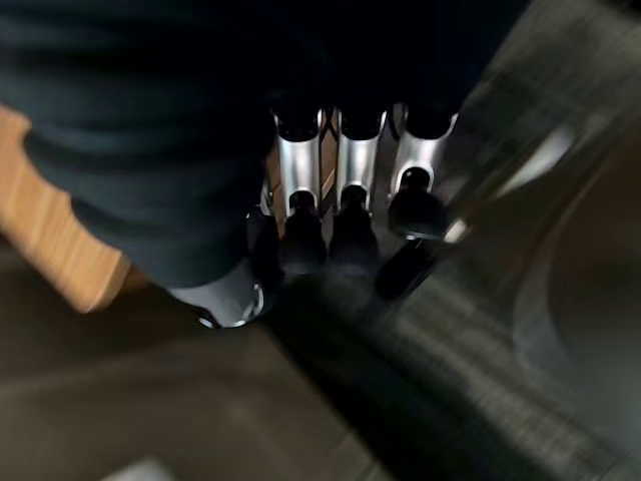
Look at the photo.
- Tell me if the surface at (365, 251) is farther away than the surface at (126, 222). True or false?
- true
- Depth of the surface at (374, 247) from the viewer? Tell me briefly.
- About 13.0 centimetres from the camera.
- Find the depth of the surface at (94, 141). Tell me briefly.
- Somewhere near 6.7 centimetres.
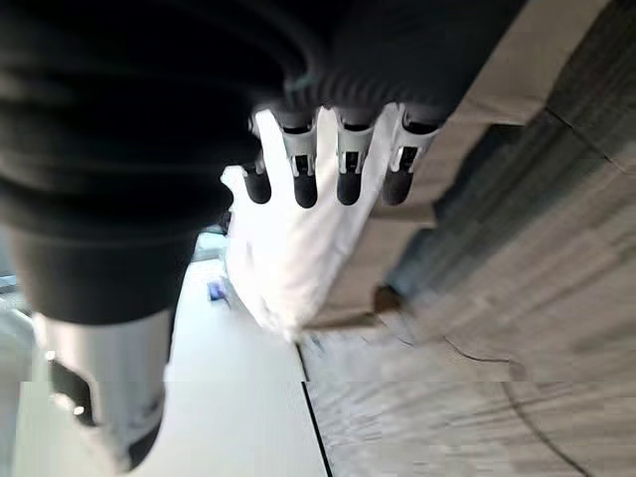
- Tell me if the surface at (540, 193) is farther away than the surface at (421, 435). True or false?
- false
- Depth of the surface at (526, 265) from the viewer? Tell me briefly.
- About 69.7 centimetres from the camera.
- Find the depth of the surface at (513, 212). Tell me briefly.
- Somewhere near 69.4 centimetres.
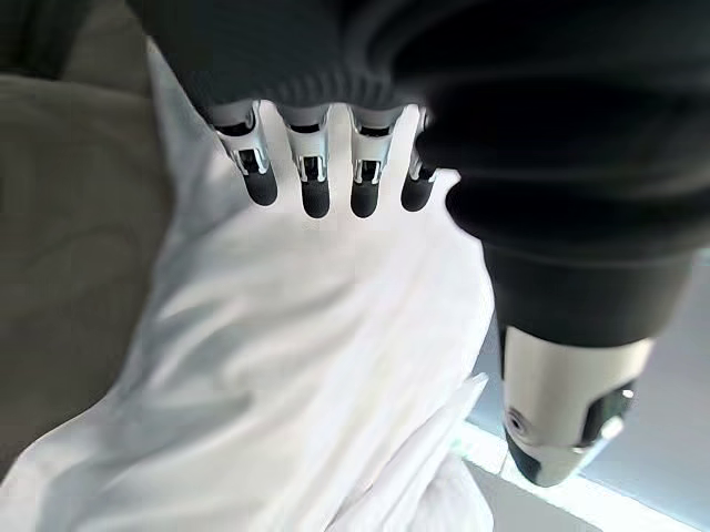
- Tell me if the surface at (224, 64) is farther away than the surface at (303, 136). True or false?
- false
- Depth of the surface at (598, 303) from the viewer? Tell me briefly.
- About 6.2 centimetres from the camera.
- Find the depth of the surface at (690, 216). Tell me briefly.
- Somewhere near 5.4 centimetres.
